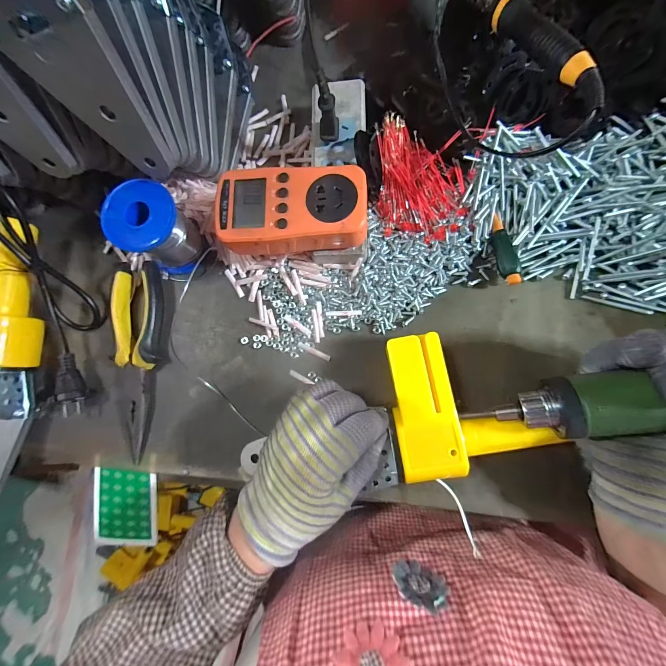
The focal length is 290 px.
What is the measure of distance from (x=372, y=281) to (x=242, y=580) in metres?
0.253

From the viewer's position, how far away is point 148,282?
279 millimetres

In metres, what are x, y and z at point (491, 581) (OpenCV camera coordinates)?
(0.105, 0.165, 0.193)

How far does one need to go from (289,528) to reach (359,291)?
19.8 cm

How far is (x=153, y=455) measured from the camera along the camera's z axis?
0.900 feet

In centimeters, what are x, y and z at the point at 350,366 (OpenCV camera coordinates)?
(1.6, 3.2, 27.7)

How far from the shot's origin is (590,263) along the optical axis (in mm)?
266

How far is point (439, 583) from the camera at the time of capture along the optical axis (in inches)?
7.62

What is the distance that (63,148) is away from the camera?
226mm

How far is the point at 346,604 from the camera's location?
0.184 meters

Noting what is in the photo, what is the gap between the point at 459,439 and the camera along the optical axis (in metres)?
0.214

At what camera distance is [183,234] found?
0.268m

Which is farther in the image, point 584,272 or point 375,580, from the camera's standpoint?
point 584,272

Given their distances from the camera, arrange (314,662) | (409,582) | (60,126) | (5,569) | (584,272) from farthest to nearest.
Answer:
1. (5,569)
2. (584,272)
3. (60,126)
4. (409,582)
5. (314,662)

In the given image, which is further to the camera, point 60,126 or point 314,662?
point 60,126

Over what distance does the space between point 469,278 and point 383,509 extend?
24.0cm

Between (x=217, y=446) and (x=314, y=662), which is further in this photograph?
(x=217, y=446)

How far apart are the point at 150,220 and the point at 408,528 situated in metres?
0.355

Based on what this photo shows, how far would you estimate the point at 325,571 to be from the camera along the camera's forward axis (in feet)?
0.690

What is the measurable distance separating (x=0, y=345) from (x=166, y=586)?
25.2 centimetres

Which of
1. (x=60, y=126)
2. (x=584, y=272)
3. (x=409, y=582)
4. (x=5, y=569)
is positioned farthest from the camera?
(x=5, y=569)

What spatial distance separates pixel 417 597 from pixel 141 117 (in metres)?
0.365

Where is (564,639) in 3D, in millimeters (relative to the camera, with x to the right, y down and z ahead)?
(132, 176, 166)
